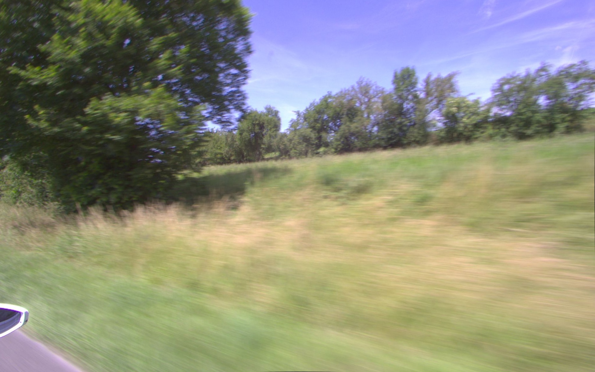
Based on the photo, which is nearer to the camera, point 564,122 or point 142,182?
point 142,182

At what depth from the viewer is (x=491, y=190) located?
711 centimetres

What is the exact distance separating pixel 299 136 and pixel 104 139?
25.9 metres

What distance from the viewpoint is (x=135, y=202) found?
11716mm

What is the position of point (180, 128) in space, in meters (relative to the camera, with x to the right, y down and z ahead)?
(-3.53, -1.84, 9.14)

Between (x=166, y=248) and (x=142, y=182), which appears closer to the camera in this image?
(x=166, y=248)

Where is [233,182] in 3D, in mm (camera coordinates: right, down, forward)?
(-2658, -368, 12570)

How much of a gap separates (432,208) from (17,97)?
1127 cm

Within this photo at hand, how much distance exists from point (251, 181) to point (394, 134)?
21329 millimetres

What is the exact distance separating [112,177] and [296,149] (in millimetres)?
25267

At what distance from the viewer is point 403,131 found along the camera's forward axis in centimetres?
2789

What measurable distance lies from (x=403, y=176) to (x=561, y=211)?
3687 mm

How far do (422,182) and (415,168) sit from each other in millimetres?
936

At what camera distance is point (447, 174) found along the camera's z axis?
8.07 meters

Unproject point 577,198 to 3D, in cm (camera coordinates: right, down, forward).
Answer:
(539, 13, 587)

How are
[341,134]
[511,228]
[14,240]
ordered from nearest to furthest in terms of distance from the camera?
1. [511,228]
2. [14,240]
3. [341,134]

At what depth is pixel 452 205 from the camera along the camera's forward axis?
6.82 m

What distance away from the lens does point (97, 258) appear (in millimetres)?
6669

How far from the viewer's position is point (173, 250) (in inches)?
225

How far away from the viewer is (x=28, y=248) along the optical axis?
855 cm

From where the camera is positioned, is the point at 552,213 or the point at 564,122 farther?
the point at 564,122

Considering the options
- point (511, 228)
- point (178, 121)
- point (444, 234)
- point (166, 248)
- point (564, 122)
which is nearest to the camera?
point (444, 234)

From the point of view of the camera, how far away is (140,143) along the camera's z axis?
33.0ft
